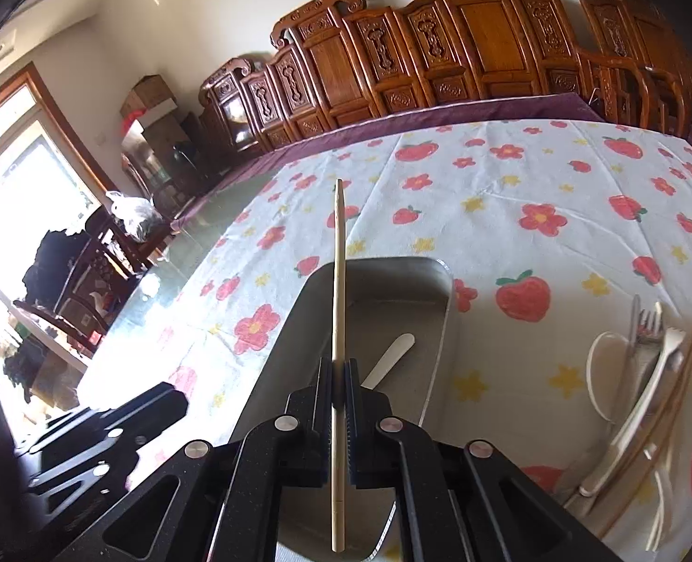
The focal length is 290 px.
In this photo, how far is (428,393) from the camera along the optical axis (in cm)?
13.6

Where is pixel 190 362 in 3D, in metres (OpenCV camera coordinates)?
(-0.206, 0.105, 0.330)

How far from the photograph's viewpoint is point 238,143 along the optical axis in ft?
5.094

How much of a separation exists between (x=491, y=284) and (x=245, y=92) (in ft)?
5.465

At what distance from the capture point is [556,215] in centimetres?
24.0

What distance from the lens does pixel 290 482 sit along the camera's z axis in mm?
63

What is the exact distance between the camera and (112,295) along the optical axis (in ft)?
3.240

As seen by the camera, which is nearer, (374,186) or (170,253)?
(374,186)

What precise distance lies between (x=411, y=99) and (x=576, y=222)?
3.438 feet

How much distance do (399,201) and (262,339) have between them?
0.244 metres

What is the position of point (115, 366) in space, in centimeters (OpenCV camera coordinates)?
(-47.6, 17.0, 43.3)

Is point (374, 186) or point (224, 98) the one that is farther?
point (224, 98)

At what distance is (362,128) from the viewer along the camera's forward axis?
1.046 m

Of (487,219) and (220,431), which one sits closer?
(220,431)

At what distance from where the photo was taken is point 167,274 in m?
0.601

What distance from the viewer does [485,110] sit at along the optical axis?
2.490 ft

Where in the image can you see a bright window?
(17,178)

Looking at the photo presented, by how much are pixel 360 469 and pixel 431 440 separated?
0.070 feet
